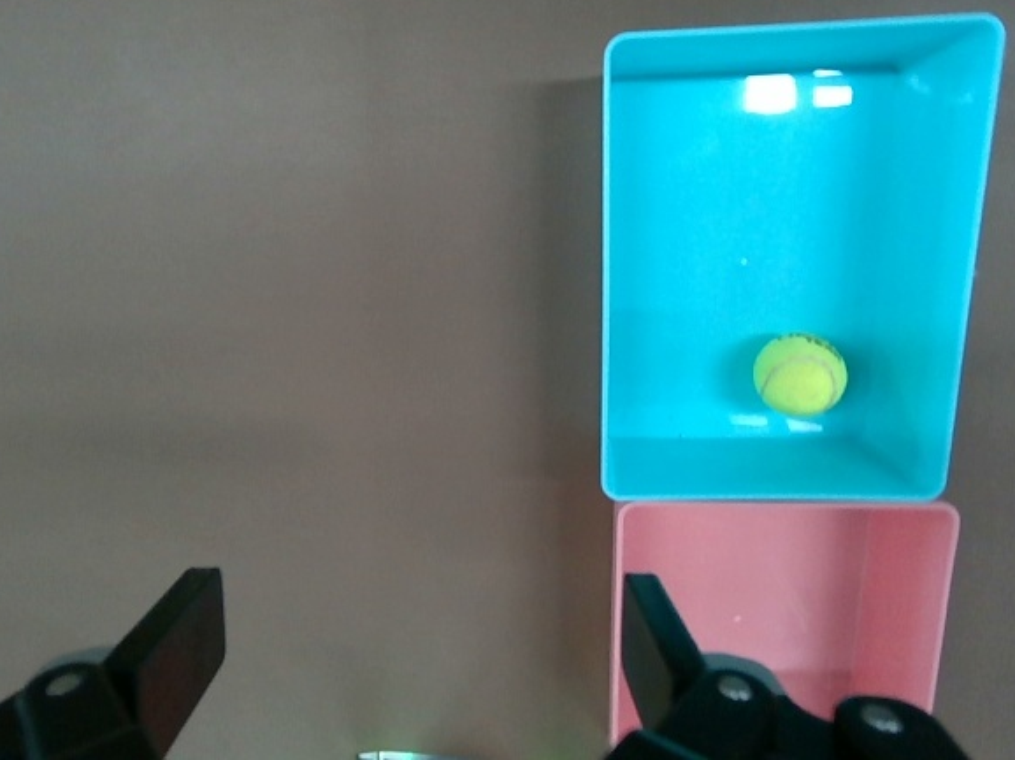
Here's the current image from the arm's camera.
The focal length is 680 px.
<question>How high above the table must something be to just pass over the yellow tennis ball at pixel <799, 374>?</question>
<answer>2.2 inches</answer>
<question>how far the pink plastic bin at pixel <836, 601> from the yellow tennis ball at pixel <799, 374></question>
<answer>9.4 inches</answer>
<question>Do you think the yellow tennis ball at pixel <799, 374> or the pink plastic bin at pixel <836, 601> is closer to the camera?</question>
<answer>the yellow tennis ball</answer>
